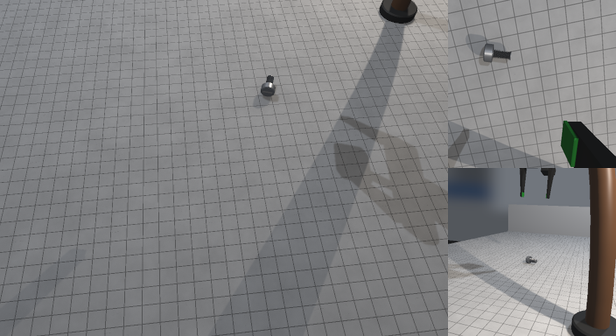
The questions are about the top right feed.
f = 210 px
Operator: How far ahead along the tool axis is the bolt at (491, 53) from the TCP? (in meters)
Robot: 0.234 m
Operator: how far left or right do the fingers have to go to be in line with the bolt at (491, 53)
(in meters)
Robot: 0.004 m right
